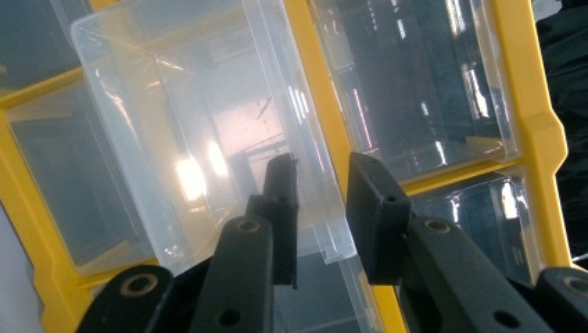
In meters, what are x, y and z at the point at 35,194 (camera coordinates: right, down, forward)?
(-0.158, 0.018, 0.184)

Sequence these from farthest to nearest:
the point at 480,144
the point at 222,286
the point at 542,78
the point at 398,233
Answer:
the point at 480,144 > the point at 542,78 > the point at 398,233 > the point at 222,286

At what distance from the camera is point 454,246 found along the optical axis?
64 millimetres

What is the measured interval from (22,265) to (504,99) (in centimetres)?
29.3

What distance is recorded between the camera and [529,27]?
14.1 cm

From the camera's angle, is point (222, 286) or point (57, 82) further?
point (57, 82)

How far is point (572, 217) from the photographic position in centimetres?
122.2

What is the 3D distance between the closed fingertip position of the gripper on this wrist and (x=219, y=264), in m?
0.06

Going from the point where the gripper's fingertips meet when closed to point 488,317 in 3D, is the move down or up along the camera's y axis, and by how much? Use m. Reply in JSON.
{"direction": "down", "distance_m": 0.017}

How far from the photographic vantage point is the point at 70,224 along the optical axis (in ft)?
0.62

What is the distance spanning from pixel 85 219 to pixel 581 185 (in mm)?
1622

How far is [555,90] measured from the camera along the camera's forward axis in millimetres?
1122

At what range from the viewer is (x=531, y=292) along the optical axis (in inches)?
2.42

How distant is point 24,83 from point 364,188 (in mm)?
202

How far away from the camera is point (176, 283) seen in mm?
61

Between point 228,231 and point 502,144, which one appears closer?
point 228,231

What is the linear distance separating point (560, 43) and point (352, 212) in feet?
4.90

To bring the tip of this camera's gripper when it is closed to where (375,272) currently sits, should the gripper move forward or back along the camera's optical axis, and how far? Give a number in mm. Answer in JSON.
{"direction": "back", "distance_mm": 31}

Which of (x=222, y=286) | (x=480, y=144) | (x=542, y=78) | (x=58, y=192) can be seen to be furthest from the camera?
(x=58, y=192)

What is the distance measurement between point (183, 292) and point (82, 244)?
0.560 feet

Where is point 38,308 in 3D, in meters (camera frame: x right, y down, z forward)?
(-0.161, 0.090, 0.189)

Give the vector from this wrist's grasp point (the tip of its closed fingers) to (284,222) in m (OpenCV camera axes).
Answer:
(-0.011, 0.009, -0.032)

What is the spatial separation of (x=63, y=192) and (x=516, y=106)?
0.26 meters

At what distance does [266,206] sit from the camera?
0.08m

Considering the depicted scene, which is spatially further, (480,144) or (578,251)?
(578,251)

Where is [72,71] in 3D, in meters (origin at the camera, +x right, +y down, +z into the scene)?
(-0.122, -0.052, 0.165)

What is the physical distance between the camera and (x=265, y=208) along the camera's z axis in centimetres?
8.1
